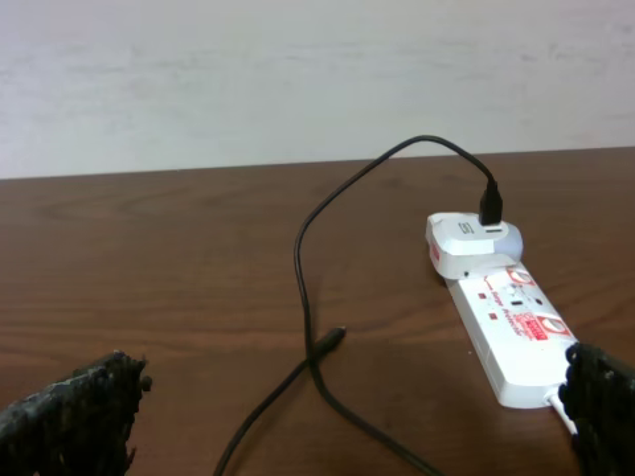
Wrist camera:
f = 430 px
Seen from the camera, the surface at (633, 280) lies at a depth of 13.9 in.
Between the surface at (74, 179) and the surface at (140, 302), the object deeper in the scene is the surface at (74, 179).
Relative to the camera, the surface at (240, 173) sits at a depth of 23.7 in.
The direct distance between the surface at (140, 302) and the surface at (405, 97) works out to 16.1 in.
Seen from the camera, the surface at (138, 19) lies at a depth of 20.1 in.
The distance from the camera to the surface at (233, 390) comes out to 11.7 in.
